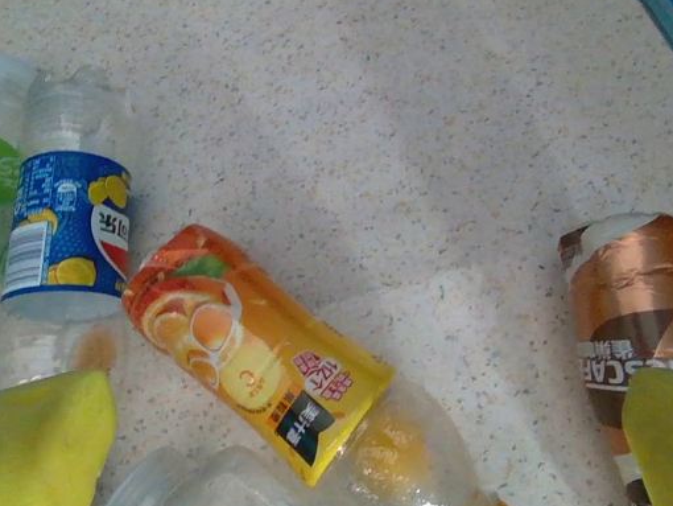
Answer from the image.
Suppose the gripper picks items starting from the bottom of the frame and working up. Which of the blue bottle at pixel (65, 231) or the orange bottle at pixel (252, 363) does it pick first?
Answer: The orange bottle
From the viewpoint of someone looking back toward the camera, is the orange bottle at pixel (252, 363) left of the blue bottle at pixel (65, 231)?
Answer: Yes
Scanning the photo from top to bottom, do you reach the orange bottle at pixel (252, 363) after the blue bottle at pixel (65, 231)?
Answer: Yes
Which way would a fan aimed from the blue bottle at pixel (65, 231) at the orange bottle at pixel (252, 363) push the air, left or right as seen by the camera?
Answer: Right
